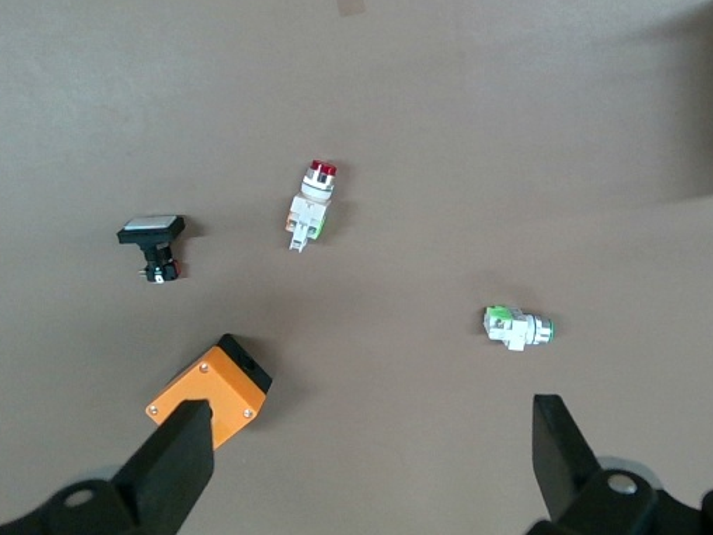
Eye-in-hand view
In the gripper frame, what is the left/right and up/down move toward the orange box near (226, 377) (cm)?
15.6 cm left, then 12.2 cm down.
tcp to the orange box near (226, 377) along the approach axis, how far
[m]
0.316 m.
